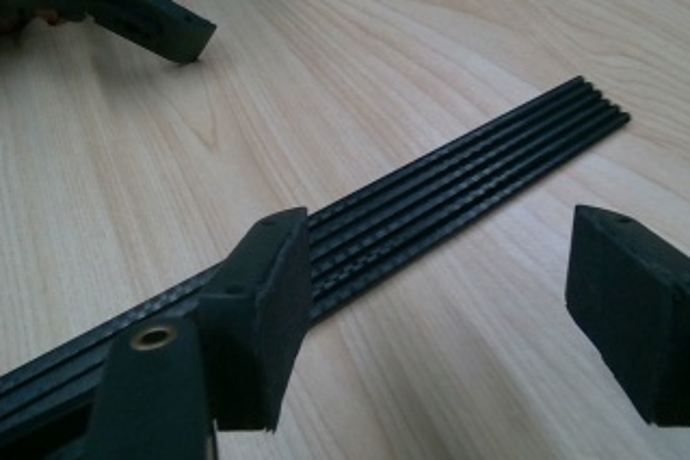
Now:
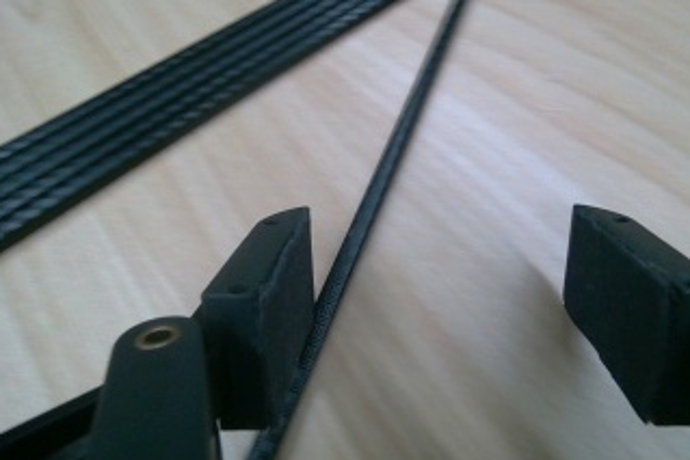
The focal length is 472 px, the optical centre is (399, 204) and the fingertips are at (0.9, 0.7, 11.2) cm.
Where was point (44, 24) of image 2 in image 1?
[219, 154]
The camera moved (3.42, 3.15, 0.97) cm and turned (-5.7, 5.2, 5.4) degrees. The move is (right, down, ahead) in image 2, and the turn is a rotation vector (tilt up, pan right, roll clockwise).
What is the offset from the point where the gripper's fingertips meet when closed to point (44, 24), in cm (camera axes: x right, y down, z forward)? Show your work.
Match in image 1: (219, 154)
Lens distortion: small
With the camera's turn undone = (219, 154) rotated by (5.7, -5.2, -5.4) degrees = (159, 123)
Parallax in x = 159 − 44 = 115 px
Pixels from centre = 159 − 399 = -240 px
Depth = (focal length × move right − pixels from centre × move ahead) / parallax = (472 × 3.42 − (-240) × 0.97) / 115 = (1614.24 − (-232.8)) / 115 = 1847.04 / 115 = 16.1 cm
Right of the camera ≈ -12.3 cm
Down from the camera ≈ -6.2 cm
From the fingertips = (right, down, depth) − fingertips = (-12.3, -6.2, 16.1) − (0.9, 0.7, 11.2) = (-13.2, -6.9, 4.9) cm
Between the fingers? no
